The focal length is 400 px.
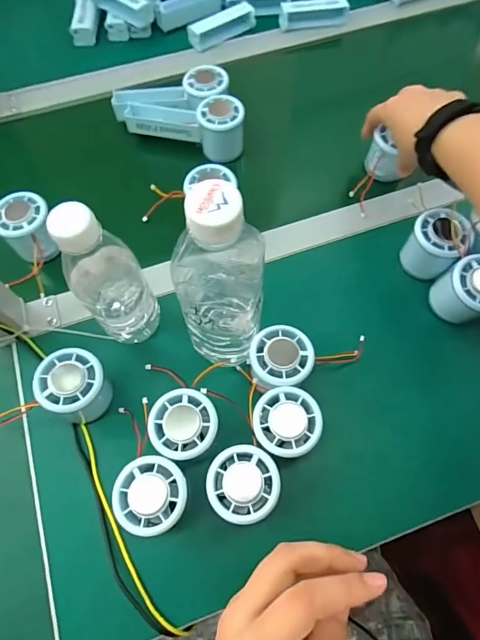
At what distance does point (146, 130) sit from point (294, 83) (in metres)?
0.89

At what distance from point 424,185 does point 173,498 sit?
1.417 ft

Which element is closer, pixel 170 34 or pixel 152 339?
pixel 152 339

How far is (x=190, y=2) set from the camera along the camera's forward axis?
0.62 metres

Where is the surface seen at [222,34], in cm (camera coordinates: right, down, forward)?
(-2.6, -43.0, 60.7)

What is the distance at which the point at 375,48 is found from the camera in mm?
1109

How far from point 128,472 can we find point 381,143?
434 mm

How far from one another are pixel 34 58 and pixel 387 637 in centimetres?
90.6

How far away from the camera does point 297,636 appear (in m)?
0.20

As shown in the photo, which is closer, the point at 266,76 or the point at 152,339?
the point at 152,339

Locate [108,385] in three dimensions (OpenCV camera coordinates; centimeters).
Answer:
(-12.9, 6.5, 39.9)

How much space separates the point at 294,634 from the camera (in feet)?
0.67

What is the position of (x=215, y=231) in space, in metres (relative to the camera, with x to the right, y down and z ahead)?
(-0.013, -0.048, 0.217)

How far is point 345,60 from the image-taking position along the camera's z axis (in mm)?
1156

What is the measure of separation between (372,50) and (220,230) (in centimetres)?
119.6

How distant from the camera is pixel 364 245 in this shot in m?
0.49

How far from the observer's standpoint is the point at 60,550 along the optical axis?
0.35 m

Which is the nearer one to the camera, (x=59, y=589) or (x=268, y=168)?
(x=59, y=589)

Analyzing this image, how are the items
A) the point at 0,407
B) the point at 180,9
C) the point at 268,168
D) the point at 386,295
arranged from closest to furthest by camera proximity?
the point at 0,407
the point at 386,295
the point at 180,9
the point at 268,168

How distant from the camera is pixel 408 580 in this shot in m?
0.79

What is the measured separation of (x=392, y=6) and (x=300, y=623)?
0.81 metres

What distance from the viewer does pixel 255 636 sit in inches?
8.12

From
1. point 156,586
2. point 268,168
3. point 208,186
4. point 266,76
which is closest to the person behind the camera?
point 208,186
